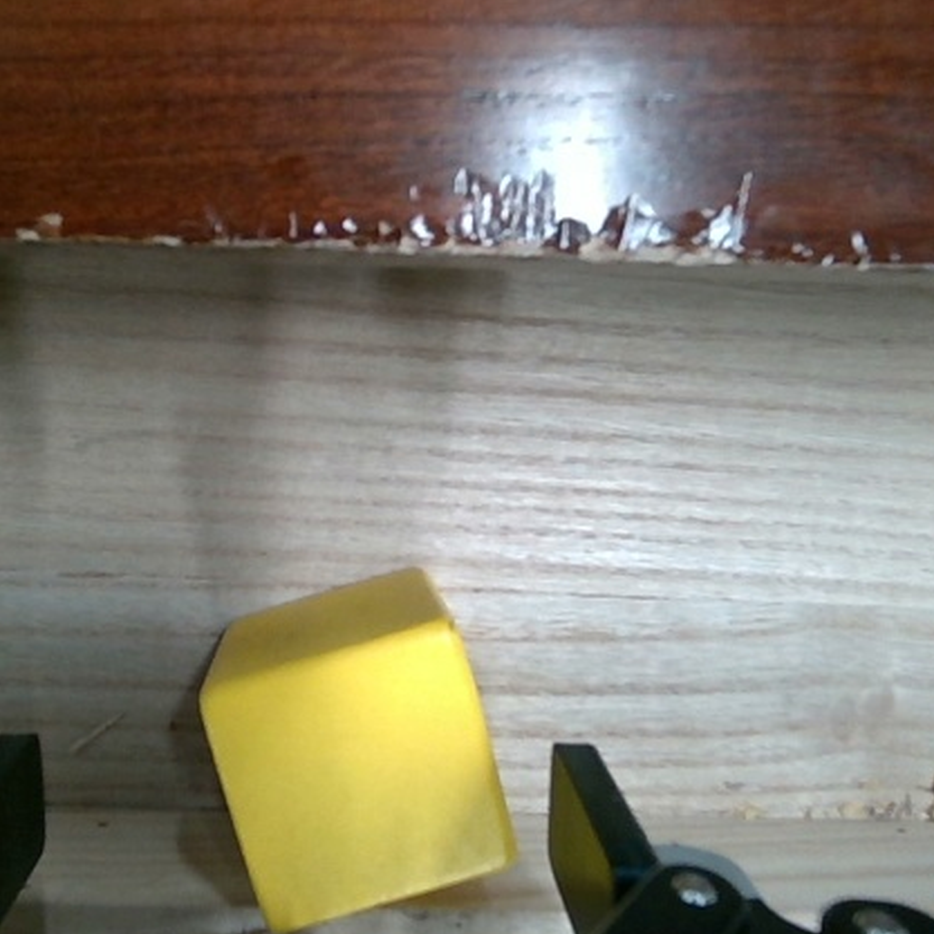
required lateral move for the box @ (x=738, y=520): right
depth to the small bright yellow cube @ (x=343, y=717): 0.15 meters
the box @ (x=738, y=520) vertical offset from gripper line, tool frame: 0.04 meters up
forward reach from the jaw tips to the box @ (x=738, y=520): 0.05 meters
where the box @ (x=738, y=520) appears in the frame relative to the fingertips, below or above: above
